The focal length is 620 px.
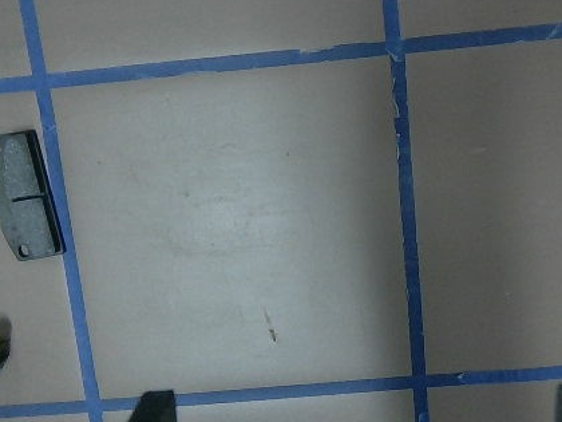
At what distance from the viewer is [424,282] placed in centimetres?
43.9

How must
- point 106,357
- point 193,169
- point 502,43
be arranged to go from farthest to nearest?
1. point 106,357
2. point 193,169
3. point 502,43

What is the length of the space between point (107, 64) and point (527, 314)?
1.115 ft

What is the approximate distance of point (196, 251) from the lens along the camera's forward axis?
44.6cm

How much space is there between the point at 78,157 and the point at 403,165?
225mm

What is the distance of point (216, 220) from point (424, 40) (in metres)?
0.188

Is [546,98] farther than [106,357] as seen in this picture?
No

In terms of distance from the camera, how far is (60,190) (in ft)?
1.454

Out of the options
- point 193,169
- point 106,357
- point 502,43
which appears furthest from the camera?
point 106,357

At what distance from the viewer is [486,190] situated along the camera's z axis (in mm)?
420

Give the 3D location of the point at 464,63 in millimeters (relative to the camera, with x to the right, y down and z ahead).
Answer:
(122, -98, 402)

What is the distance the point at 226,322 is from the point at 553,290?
23.4 cm

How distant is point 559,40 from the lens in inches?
15.50

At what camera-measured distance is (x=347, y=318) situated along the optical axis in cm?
44.9

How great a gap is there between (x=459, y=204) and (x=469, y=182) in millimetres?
16

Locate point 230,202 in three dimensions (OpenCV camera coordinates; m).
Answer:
(-0.035, -0.006, 0.436)

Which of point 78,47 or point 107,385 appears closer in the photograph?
point 78,47

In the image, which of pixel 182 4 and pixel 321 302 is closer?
pixel 182 4

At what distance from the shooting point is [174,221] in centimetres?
44.3

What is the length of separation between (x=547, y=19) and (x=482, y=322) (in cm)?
21.3

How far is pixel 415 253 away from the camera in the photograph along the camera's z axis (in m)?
0.435

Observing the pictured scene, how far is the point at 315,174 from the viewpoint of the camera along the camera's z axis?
16.81 inches

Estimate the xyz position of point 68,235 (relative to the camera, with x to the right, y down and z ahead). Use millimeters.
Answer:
(-150, 17, 450)
